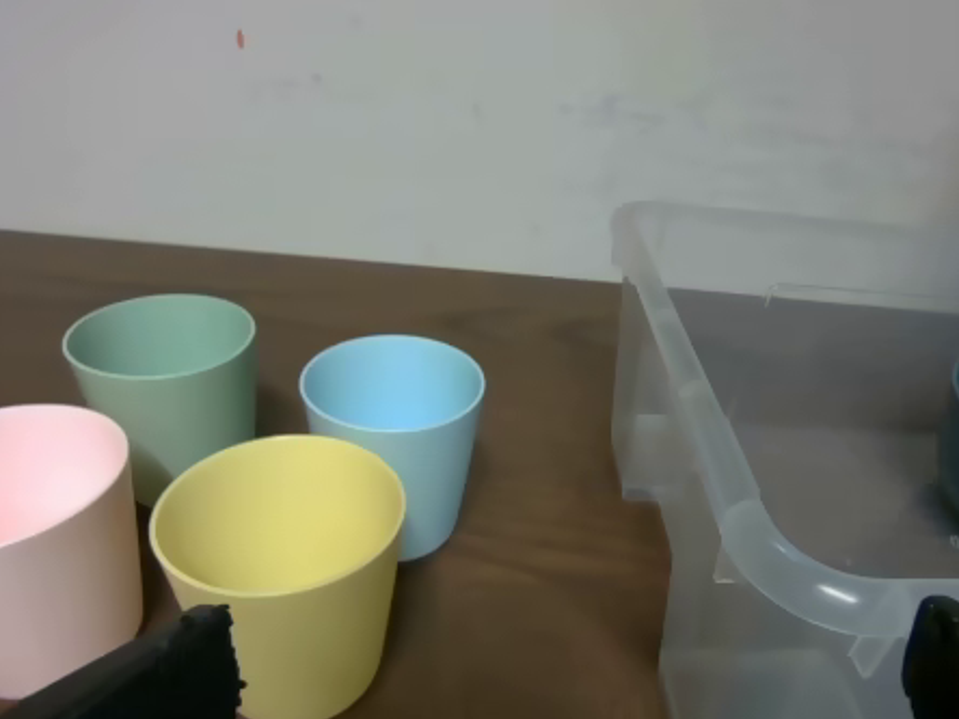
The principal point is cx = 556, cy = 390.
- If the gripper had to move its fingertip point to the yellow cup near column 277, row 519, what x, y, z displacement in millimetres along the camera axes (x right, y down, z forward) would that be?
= (-106, 16, 172)
